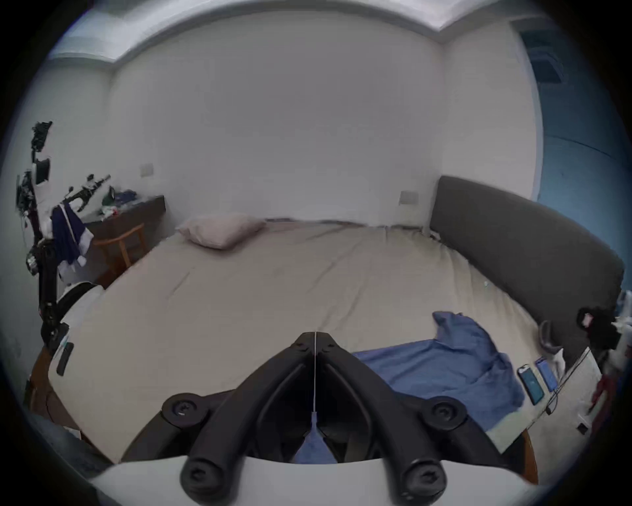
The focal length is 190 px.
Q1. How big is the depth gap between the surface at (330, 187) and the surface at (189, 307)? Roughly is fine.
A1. 762 mm

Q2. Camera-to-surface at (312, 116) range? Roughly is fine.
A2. 1032 mm

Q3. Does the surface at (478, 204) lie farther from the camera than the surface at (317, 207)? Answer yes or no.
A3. No

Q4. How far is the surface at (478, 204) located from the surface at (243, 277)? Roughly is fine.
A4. 1366 mm

